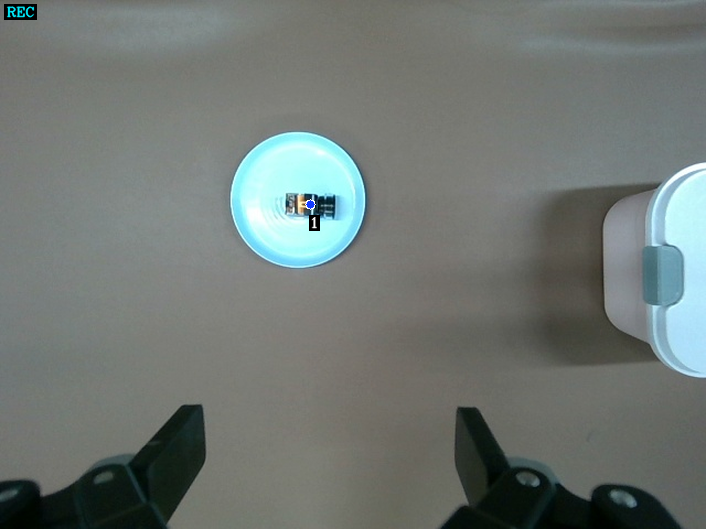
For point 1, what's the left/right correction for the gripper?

5.2 cm to the left to line up with point 1.

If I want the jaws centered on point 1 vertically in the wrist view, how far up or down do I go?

You need 11.2 cm up.

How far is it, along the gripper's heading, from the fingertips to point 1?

41.7 cm from the fingertips.

